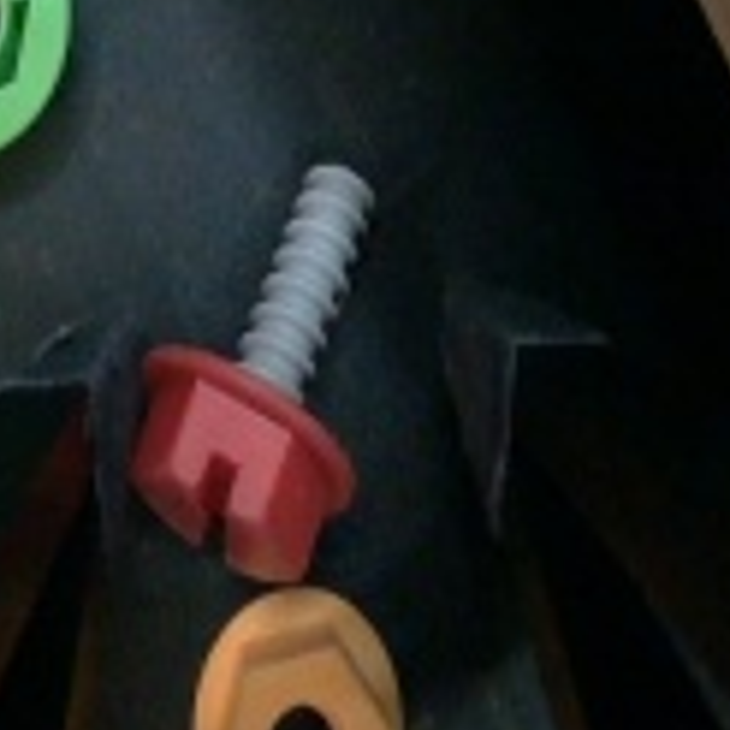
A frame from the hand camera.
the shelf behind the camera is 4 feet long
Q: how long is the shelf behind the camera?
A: 4 feet
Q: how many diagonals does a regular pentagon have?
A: five
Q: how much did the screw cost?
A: i can't tell its price from a photo.
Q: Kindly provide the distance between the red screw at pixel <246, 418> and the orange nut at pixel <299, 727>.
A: 44 mm
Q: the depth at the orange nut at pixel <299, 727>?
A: 142 mm
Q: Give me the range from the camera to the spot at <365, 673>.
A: 138 mm
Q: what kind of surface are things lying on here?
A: they're on a dark, blackish surface.
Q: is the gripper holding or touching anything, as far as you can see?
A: nothing that i can clearly see
